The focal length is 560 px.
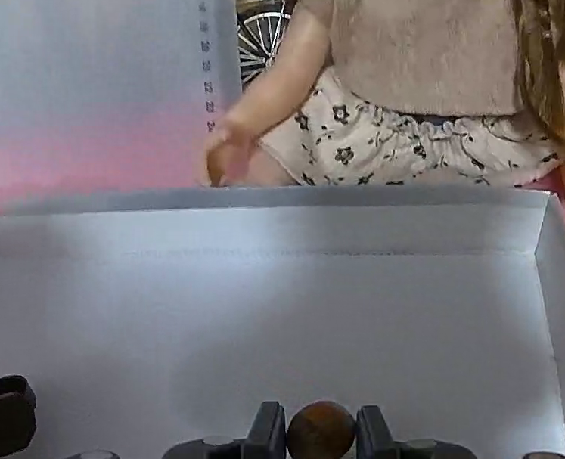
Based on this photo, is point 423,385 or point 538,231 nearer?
point 423,385

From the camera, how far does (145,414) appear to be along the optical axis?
0.626 feet

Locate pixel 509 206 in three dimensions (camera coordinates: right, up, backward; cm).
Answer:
(8.8, 1.0, -20.9)

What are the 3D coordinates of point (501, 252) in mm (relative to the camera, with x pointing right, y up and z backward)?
(89, -8, -219)

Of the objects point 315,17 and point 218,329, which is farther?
point 315,17

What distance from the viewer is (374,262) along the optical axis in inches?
8.95

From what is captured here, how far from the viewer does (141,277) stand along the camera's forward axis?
0.24 meters

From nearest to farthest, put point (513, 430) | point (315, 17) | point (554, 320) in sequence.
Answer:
point (513, 430) → point (554, 320) → point (315, 17)

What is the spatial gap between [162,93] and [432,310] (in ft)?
0.55

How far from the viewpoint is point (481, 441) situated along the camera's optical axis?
6.48 inches

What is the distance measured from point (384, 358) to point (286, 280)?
2.13 inches

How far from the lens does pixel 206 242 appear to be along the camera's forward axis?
242 mm

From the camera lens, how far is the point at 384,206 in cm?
22.0

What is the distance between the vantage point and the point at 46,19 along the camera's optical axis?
0.27 meters

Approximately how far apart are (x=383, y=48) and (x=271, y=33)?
0.07 metres

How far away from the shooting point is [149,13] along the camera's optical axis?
0.27 metres

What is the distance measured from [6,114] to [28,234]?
0.262ft

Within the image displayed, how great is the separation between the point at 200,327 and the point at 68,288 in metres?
0.07

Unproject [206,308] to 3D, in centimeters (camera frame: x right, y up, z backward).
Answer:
(-3.0, -3.1, -22.3)

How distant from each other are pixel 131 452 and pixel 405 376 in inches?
3.92

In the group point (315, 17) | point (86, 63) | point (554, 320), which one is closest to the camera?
point (554, 320)

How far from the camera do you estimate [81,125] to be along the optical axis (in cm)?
28.8
